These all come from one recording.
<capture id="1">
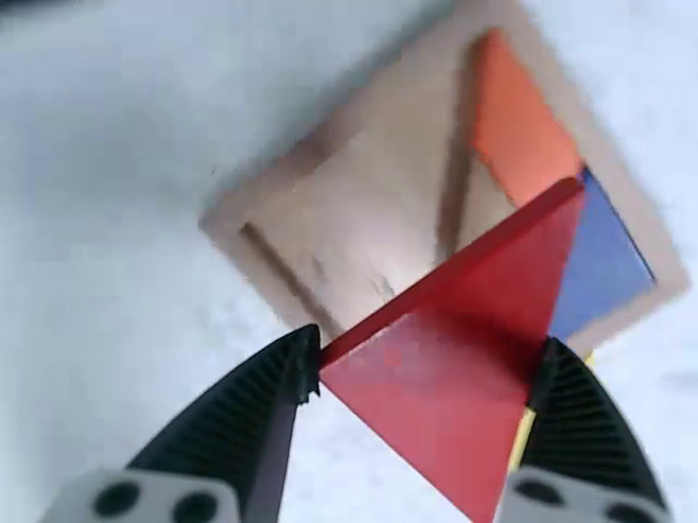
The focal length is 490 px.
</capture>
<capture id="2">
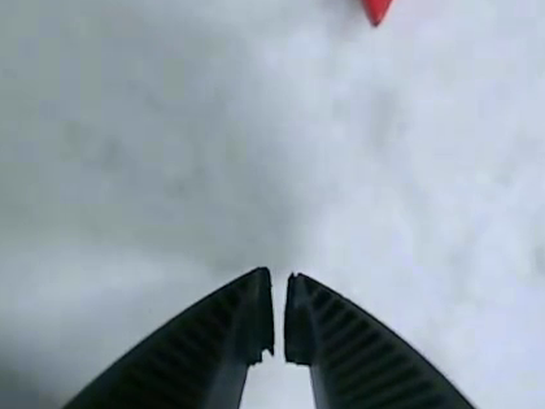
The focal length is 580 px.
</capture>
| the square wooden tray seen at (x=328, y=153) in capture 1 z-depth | 154 millimeters |
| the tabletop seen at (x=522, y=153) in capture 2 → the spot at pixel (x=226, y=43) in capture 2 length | 64 millimeters |
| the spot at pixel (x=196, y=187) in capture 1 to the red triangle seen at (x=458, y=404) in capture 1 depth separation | 30 millimeters |
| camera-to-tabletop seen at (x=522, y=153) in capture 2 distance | 119 millimeters |
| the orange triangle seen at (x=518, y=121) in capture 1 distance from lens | 147 millimeters |
